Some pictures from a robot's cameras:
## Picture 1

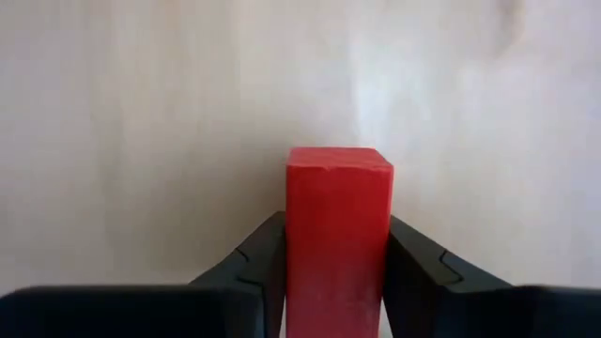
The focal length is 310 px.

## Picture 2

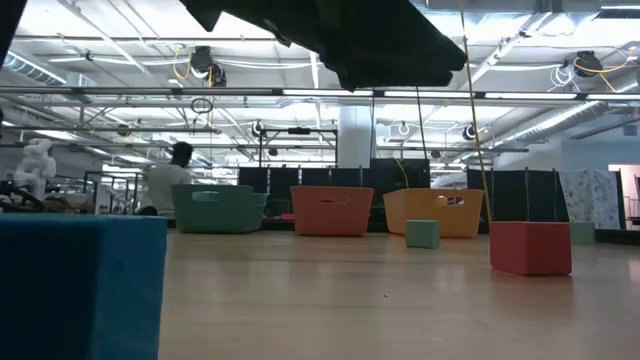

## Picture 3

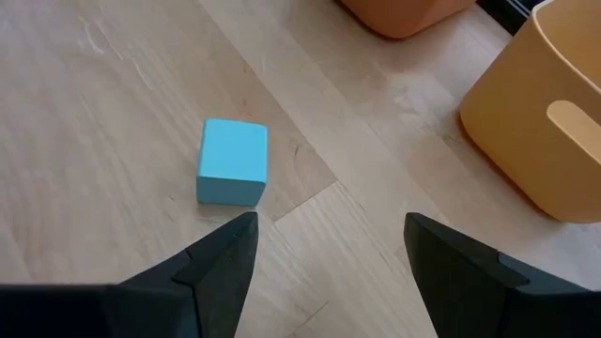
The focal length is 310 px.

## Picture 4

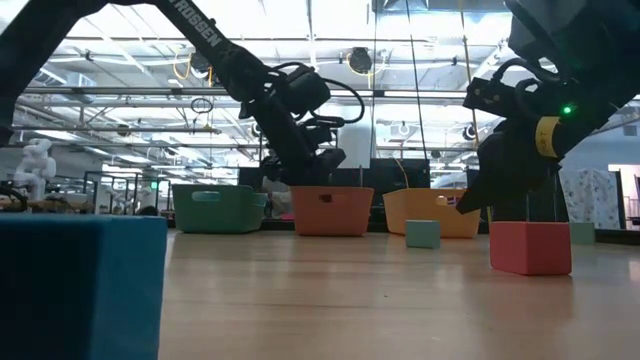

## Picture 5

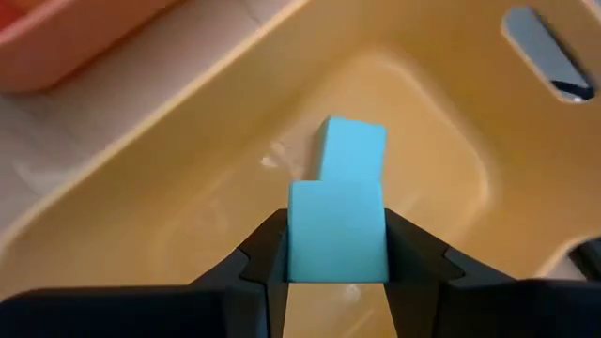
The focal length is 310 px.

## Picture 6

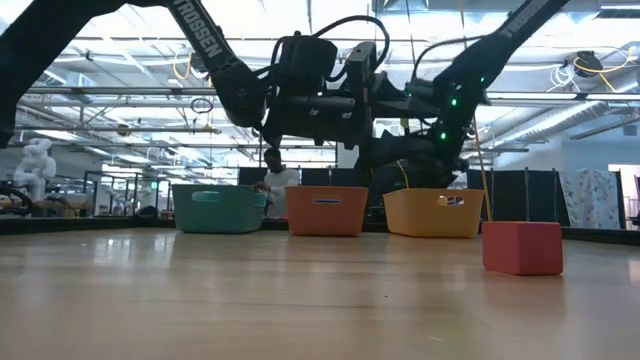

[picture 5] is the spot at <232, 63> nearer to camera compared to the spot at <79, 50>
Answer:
Yes.
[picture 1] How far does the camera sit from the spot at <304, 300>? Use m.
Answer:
0.087 m.
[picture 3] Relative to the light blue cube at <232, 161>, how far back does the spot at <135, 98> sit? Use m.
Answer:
0.033 m.
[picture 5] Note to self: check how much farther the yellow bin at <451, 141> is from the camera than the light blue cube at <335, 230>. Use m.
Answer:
0.084 m.
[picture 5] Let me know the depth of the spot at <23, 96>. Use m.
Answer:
0.149 m.
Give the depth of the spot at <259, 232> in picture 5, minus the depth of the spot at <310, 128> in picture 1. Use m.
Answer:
-0.038 m.
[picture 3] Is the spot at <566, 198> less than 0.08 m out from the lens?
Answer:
No.
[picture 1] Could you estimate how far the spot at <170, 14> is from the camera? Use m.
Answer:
0.122 m.
